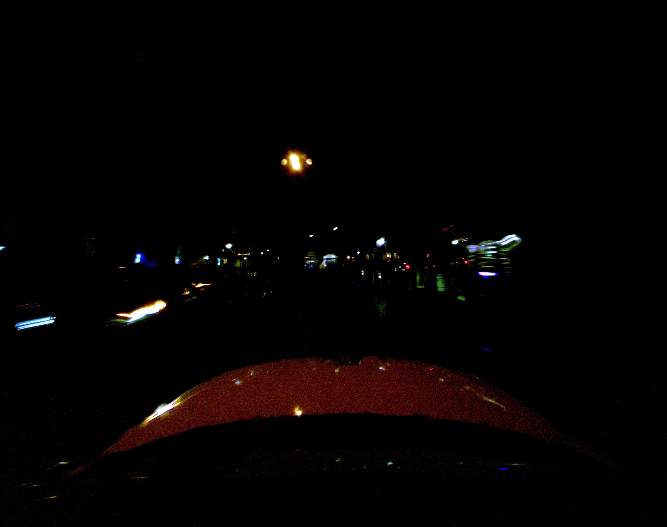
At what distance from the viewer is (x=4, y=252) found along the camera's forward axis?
322 inches

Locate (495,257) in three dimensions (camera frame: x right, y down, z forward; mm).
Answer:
(4915, -124, 7806)

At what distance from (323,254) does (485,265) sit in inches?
1035

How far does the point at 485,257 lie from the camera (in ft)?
28.4

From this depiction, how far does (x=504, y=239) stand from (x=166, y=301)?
886cm

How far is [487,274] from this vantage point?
828 cm

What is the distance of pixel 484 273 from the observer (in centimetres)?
838

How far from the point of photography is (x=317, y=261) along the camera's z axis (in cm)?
3212

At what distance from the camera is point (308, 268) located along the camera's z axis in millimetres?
31996

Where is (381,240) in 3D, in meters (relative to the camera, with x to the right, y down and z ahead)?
(3.99, -1.98, 22.99)

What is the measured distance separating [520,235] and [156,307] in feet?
27.8

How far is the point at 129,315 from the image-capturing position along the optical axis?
3.71m

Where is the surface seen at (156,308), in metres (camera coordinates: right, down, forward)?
(-2.95, 0.75, 4.06)

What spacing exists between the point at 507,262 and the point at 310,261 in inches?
1021

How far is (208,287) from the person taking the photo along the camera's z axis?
5.25 meters

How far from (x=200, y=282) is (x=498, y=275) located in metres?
8.18

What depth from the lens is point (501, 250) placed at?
7.79 m
